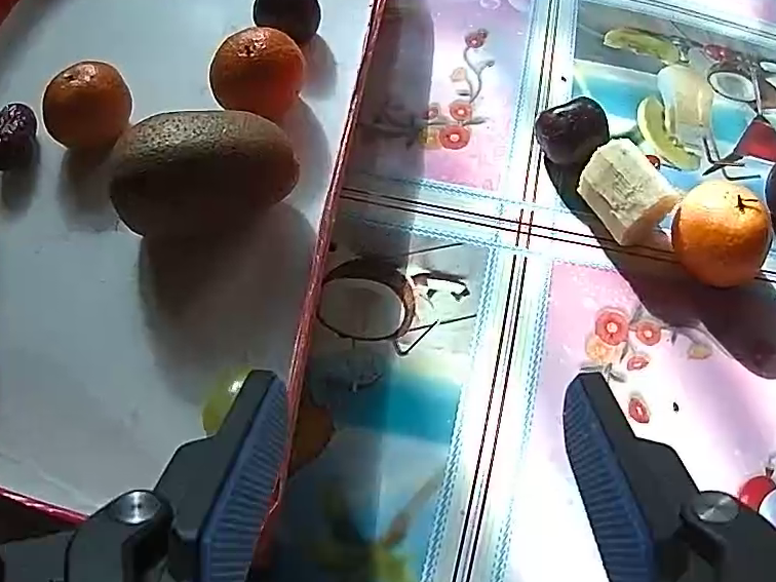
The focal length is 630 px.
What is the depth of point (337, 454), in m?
0.173
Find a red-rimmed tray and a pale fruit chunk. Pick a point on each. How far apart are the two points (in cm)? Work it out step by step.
Red-rimmed tray: at (111, 335), depth ≈ 18.6 cm
Pale fruit chunk: at (629, 196), depth ≈ 20.0 cm
Offset in the image plane ≈ 17.5 cm
Depth offset = 20.0 − 18.6 = 1.4 cm
Total distance = √(offset in the image plane² + depth offset²) = √(17.5² + 1.4²) = 17.6 cm
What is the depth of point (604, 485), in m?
0.092
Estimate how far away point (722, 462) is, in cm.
17.2
